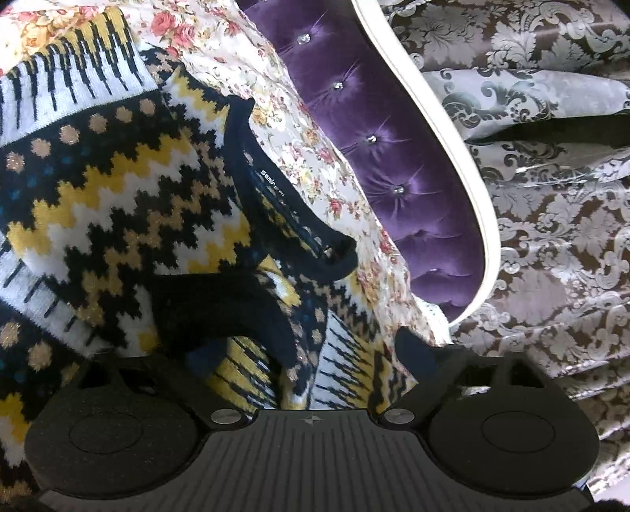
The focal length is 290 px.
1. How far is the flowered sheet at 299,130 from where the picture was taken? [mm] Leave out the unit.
317
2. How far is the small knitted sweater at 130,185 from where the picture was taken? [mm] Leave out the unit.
124
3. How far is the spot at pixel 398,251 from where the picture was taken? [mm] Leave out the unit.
489
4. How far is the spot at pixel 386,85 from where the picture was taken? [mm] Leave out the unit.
363
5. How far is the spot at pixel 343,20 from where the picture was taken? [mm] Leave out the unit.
312
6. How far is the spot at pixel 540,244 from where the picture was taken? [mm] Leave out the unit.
483
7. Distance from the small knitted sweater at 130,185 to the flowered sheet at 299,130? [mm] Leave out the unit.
237
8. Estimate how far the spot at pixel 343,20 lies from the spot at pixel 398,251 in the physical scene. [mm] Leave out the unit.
386
